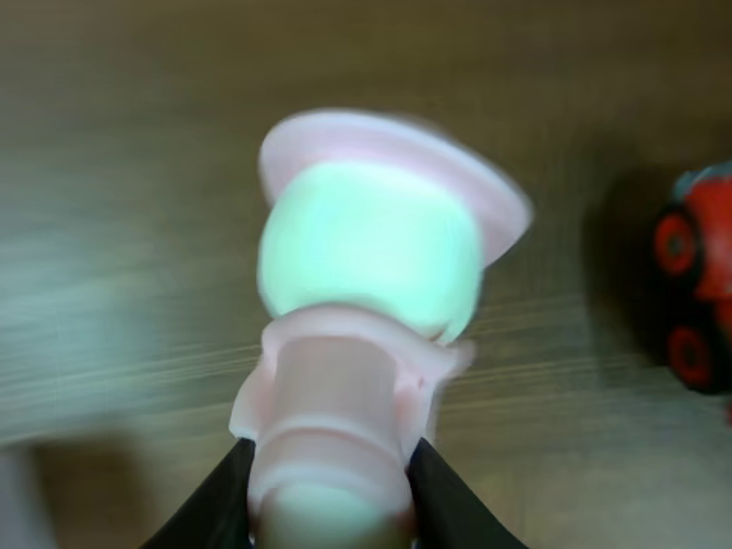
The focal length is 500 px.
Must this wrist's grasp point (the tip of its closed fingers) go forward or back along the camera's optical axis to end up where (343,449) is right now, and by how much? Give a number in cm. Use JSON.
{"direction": "back", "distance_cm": 2.0}

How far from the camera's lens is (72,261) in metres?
0.227

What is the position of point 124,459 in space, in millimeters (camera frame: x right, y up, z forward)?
(-115, -88, 228)

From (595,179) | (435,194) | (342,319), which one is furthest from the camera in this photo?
(595,179)

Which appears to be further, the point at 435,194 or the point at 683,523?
the point at 683,523

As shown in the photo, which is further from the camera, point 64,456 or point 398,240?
point 64,456

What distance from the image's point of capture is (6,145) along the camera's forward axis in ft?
0.748

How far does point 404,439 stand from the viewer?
0.282ft

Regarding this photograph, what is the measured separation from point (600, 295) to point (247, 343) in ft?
0.513

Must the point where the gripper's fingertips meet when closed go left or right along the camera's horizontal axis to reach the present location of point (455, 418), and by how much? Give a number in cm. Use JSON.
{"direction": "right", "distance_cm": 4.4}

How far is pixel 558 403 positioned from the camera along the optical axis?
21.9 cm

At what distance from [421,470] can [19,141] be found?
0.250m

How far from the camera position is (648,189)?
0.215 meters

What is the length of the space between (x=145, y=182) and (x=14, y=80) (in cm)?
8.3

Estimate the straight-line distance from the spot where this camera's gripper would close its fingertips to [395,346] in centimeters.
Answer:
2.3

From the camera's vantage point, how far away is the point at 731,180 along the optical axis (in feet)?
0.569

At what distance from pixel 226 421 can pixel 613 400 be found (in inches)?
6.77

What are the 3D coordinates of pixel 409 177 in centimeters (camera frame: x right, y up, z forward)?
(1.1, 2.4, 12.2)

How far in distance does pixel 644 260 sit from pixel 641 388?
0.181ft

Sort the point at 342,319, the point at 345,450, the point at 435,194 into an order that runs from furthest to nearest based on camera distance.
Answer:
1. the point at 435,194
2. the point at 342,319
3. the point at 345,450

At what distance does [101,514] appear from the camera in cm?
22.9

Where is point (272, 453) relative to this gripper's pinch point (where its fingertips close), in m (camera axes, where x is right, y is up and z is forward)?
(-0.010, 0.007, -0.019)

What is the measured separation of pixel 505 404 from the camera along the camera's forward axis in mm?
220

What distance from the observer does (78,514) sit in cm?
23.0

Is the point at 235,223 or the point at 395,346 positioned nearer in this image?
the point at 395,346

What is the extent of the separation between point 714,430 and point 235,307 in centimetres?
21.5

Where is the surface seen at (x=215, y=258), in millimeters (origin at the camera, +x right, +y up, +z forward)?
(-69, 7, 224)
